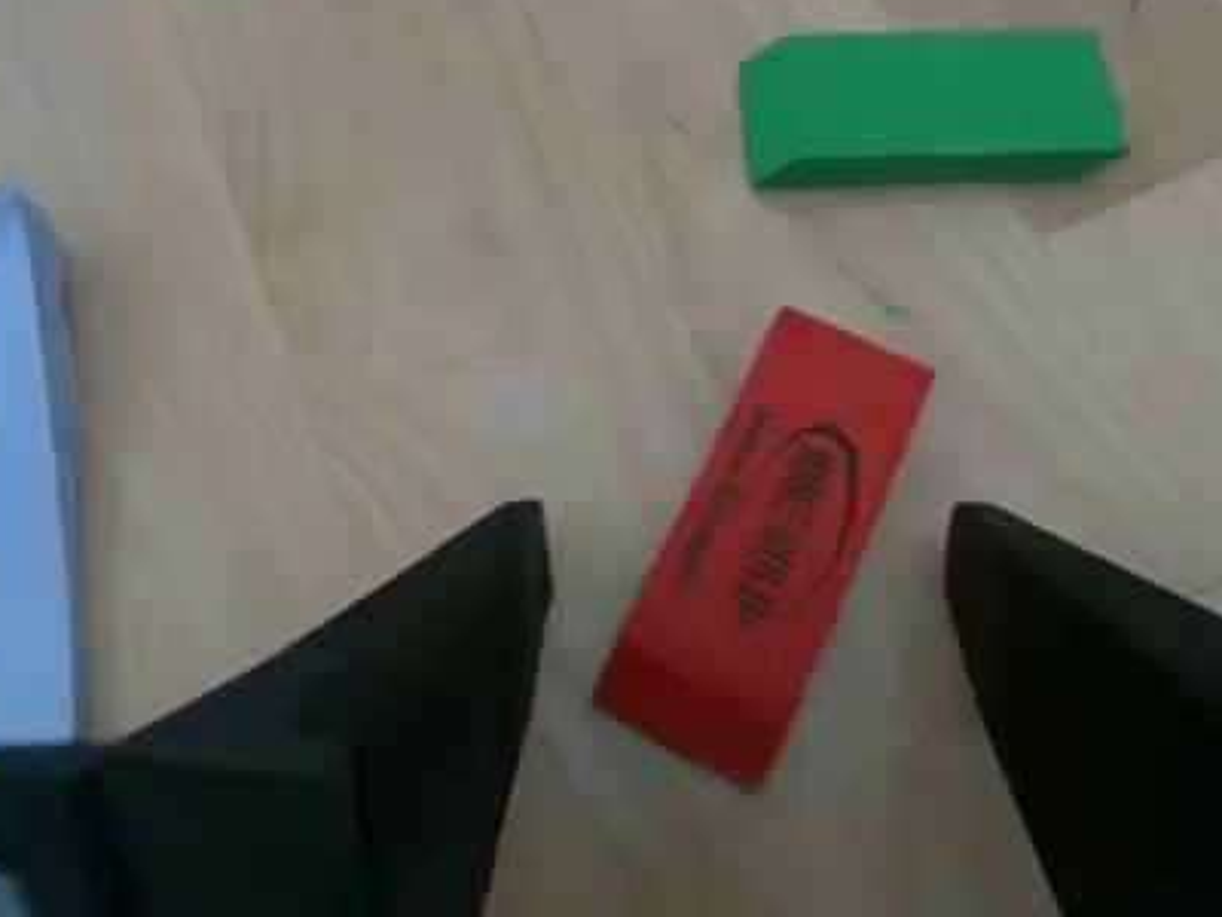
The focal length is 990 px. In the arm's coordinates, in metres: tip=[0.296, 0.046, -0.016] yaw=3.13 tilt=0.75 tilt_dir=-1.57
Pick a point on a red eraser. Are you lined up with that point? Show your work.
Red eraser: pixel (768, 545)
Going straight down, the gripper lands at: (739, 538)
Error right in the picture ≈ 0.003 m
Error up in the picture ≈ -0.001 m
Picture right, in the arm's axes = (cos(yaw), sin(yaw)) = (cos(3.13), sin(3.13)) = (-1.000, 0.012)
Picture up, in the arm's axes = (-sin(yaw), cos(yaw)) = (-0.012, -1.000)
Move = error right * picture right + error up * picture up = 0.003 * (-1.000, 0.012) + (-0.001) * (-0.012, -1.000) = (-0.003, 0.001) m
Goal = tip + move = (0.296, 0.046) + (-0.003, 0.001) = (0.293, 0.047) m
Distance to move = sqrt((-0.003)^2 + 0.001^2) = 0.003 m
Lined up (within 0.02 m)? 0.003 < 0.02, so yes
